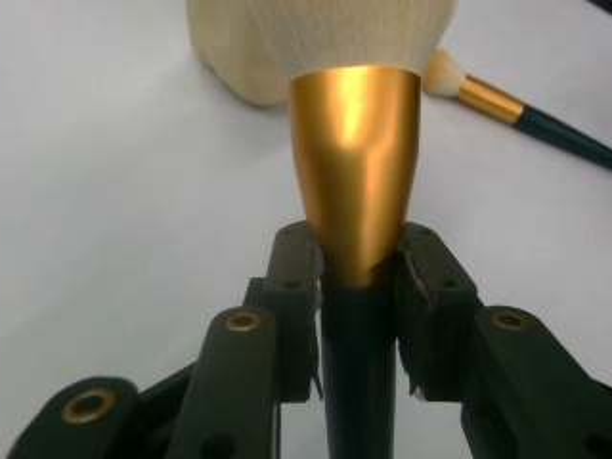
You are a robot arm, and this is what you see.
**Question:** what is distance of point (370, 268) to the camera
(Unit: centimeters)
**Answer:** About 7.9 cm from the camera.

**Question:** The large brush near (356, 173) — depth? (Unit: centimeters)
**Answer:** Maybe 7.6 cm.

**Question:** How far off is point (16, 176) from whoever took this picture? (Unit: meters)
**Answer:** It's roughly 0.208 m from the lens.

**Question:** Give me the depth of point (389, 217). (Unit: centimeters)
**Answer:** I'd say 7.9 cm.

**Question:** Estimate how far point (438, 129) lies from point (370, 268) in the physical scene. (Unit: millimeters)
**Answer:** ~227 mm

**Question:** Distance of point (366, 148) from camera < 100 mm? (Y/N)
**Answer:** Y

